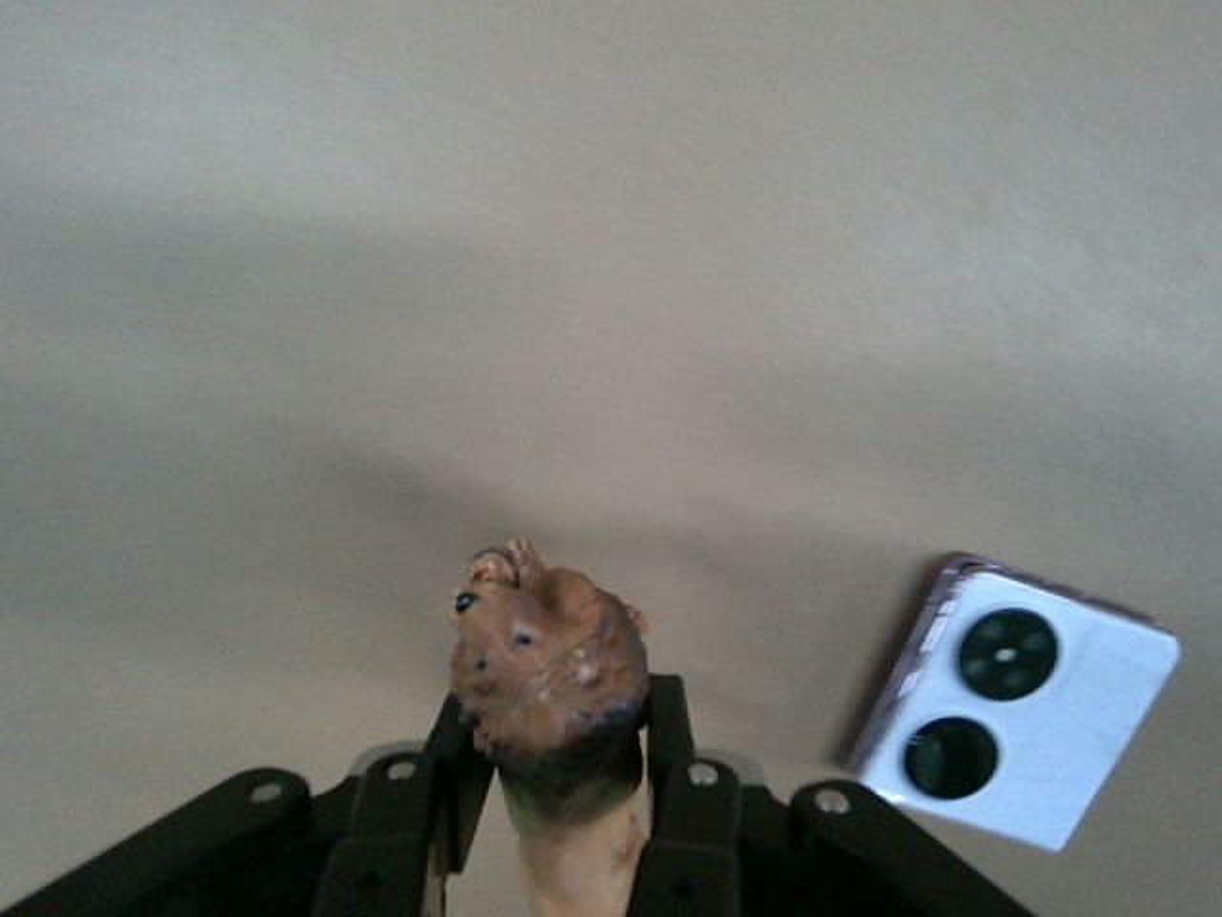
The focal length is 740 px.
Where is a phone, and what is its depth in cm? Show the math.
Position in the image: (1024, 682)
Endpoints: (959, 821), (1071, 590)
Span in the image = √((1071 - 959)² + (821 - 590)²) = 257 px
Real span ≈ 8.2 cm
Depth = focal length · real span / span in the image = 740 · 8.2 / 257 = 23.6 cm
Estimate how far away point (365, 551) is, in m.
0.240
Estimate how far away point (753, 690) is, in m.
0.244
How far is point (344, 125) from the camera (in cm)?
20.8
